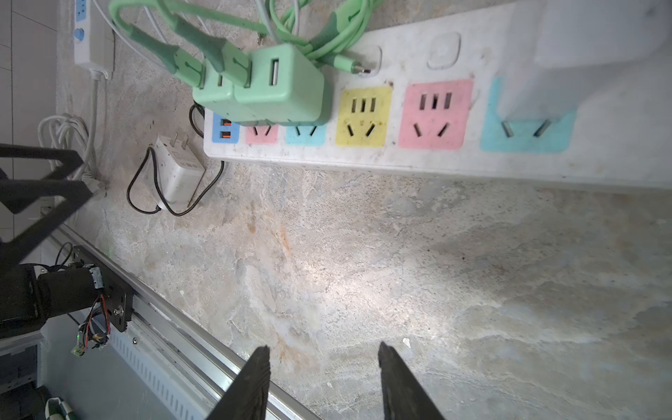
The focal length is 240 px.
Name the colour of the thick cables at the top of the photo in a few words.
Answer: Light green
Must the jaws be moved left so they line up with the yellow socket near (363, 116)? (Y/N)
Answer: N.
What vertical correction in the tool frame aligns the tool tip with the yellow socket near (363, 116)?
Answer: 3.1 inches up.
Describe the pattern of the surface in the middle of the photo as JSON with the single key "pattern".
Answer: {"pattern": "marbled"}
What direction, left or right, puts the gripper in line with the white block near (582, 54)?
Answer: Right.
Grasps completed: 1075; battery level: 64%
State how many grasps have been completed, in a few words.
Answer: 1075 grasps
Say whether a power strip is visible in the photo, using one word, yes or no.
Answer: Yes
